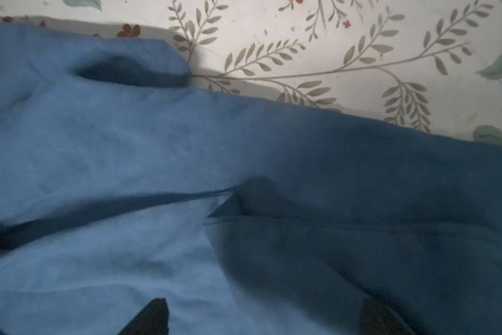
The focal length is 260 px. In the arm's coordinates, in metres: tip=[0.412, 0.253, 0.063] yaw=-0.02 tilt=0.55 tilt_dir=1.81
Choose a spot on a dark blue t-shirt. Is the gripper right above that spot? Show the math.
Dark blue t-shirt: at (90, 261)
Going straight down, the gripper lands at: (272, 285)
Gap right in the image ≈ -0.098 m
Gap up in the image ≈ 0.007 m
Image right, in the arm's axes = (cos(yaw), sin(yaw)) = (cos(-0.02), sin(-0.02)) = (1.000, -0.020)
Image up, in the arm's axes = (-sin(yaw), cos(yaw)) = (0.020, 1.000)
Move = gap right × image right + gap up × image up = -0.098 × (1.000, -0.020) + 0.007 × (0.020, 1.000) = (-0.098, 0.009) m
New position = tip + move = (0.412, 0.253) + (-0.098, 0.009) = (0.314, 0.262) m
Length of the move = √((-0.098)² + 0.009²) = 0.098 m
Lined up (within 0.02 m)? 0.098 ≥ 0.02, so no
